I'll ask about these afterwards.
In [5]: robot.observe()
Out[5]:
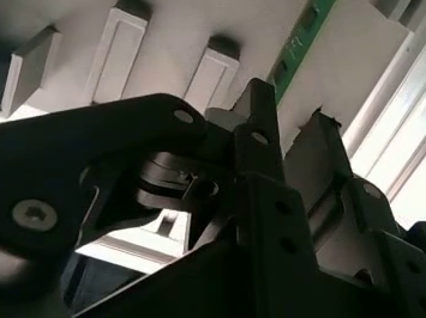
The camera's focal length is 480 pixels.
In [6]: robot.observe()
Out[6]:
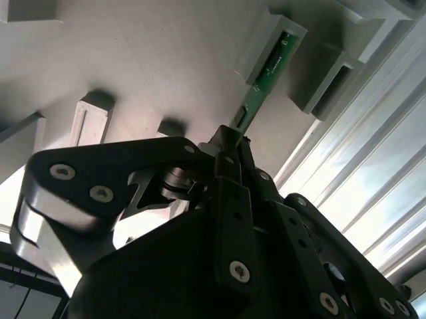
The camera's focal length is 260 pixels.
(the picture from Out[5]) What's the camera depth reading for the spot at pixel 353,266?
Estimated at 10.2 cm.
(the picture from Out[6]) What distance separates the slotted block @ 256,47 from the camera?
14.3 cm.
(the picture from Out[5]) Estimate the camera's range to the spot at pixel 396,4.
20.2 cm.
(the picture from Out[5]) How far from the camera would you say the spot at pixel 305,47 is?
Estimated at 21.3 cm.
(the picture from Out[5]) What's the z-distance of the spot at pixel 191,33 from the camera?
Roughly 23.5 cm.
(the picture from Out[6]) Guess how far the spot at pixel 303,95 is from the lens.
I'd say 15.2 cm.
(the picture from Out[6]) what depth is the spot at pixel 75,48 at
Its depth is about 14.6 cm.
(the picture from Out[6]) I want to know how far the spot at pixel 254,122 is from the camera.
It's 17.1 cm away.
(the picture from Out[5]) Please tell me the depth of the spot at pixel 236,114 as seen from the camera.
About 13.7 cm.
